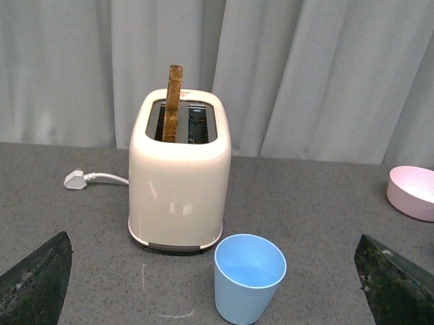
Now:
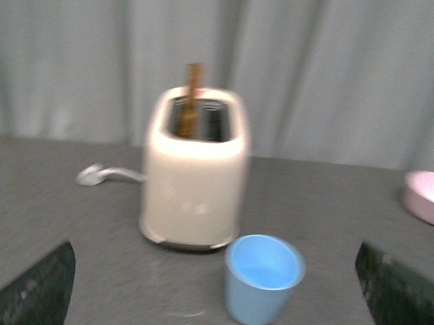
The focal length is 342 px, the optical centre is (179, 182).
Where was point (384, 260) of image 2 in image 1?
on the gripper
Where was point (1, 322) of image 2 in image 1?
on the gripper
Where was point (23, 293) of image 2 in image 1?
on the gripper
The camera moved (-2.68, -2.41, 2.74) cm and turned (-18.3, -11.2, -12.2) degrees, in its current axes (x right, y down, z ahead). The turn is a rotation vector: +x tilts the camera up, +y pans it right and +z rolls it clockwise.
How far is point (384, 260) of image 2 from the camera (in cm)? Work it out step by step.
Match in image 1: it moves with the camera, so can't triangulate
Depth by eye ≈ 8.8 cm
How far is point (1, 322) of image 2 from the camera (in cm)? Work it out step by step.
Match in image 1: it moves with the camera, so can't triangulate
Depth by eye ≈ 6.7 cm
